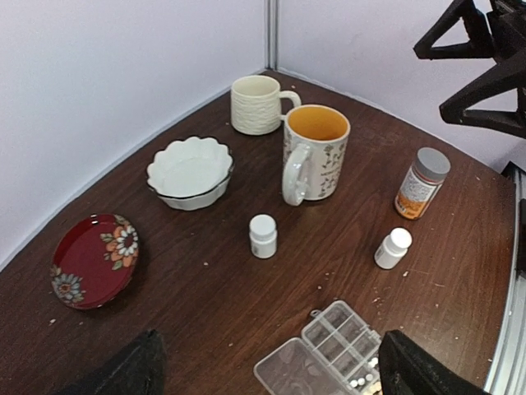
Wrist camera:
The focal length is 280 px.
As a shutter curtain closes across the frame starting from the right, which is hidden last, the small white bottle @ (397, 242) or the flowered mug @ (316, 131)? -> the flowered mug
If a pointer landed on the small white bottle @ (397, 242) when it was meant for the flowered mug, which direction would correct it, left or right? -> left
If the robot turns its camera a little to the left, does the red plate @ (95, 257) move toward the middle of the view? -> yes
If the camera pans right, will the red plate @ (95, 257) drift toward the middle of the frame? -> no
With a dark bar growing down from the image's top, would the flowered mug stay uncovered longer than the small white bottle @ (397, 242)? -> no
